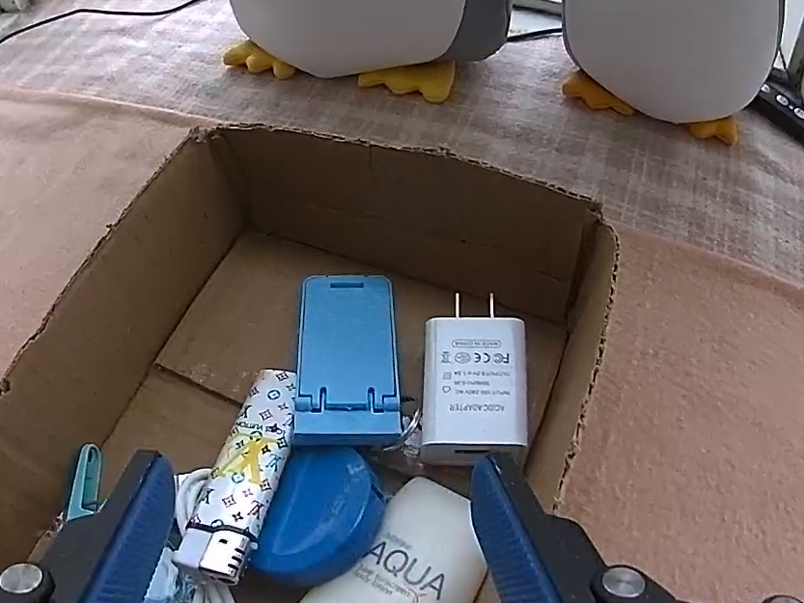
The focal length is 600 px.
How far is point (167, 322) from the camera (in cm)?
24.9
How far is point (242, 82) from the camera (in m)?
0.360
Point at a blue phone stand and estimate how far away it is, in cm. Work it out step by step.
Position in the image: (345, 363)
Opposite edges: (296, 360), (398, 360)
Apparent size = 398 - 296 = 102 px
Physical size ≈ 3.7 cm
Distance = focal length × physical size / apparent size = 600 × 3.7 / 102 = 21.8 cm
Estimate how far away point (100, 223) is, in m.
0.308
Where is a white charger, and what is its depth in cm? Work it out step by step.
Position in the image: (475, 392)
Opposite edges: (423, 389), (527, 389)
Apparent size = 527 - 423 = 104 px
Physical size ≈ 3.4 cm
Distance = focal length × physical size / apparent size = 600 × 3.4 / 104 = 19.6 cm
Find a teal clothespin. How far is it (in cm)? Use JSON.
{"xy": [84, 483], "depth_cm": 21.1}
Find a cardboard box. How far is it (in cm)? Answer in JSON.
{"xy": [87, 372], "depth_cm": 21.5}
